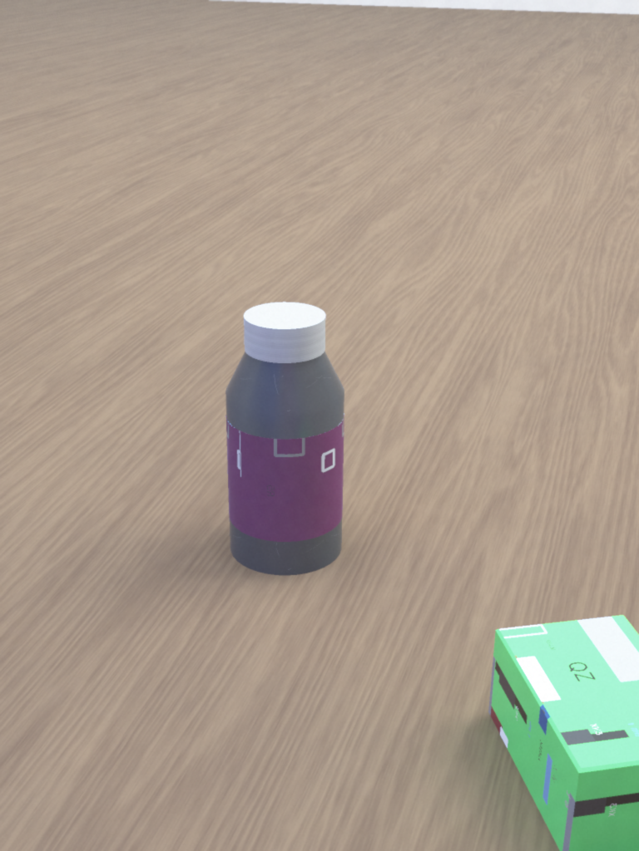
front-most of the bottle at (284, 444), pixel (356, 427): The bottle at (284, 444).
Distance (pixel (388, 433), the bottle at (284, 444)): 15.0 centimetres.
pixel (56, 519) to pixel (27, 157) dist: 76.6 centimetres.
